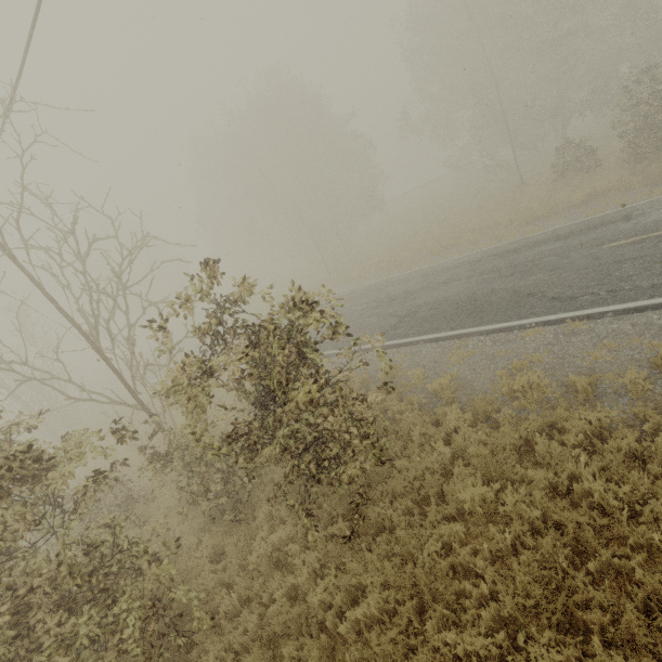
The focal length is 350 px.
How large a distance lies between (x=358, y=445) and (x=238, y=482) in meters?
3.95

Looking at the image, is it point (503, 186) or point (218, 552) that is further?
point (503, 186)

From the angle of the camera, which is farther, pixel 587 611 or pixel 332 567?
pixel 332 567

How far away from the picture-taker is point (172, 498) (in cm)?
1020

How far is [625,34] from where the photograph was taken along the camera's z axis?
20777 mm

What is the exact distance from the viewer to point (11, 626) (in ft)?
14.8

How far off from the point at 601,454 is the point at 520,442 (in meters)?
1.20

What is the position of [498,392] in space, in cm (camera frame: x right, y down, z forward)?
(384, 140, 795)

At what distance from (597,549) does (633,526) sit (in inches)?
23.1

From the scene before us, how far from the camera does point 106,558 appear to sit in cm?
598

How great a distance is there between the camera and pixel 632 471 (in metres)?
5.06

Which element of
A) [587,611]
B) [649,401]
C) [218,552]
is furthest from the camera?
[218,552]

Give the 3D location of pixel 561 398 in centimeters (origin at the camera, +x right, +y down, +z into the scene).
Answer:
(442, 128, 667)

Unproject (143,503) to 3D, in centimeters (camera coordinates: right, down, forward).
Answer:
(-600, 550, 1115)

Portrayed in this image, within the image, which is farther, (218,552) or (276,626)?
(218,552)

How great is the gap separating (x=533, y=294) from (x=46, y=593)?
12752mm

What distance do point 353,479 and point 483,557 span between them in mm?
2310

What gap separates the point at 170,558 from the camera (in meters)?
8.50

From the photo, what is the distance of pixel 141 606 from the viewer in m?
5.50

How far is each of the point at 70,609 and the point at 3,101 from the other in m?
9.63

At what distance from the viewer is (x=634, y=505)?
197 inches

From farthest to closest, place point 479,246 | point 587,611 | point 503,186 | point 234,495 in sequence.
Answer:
point 503,186
point 479,246
point 234,495
point 587,611

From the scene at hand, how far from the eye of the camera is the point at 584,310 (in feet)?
29.3
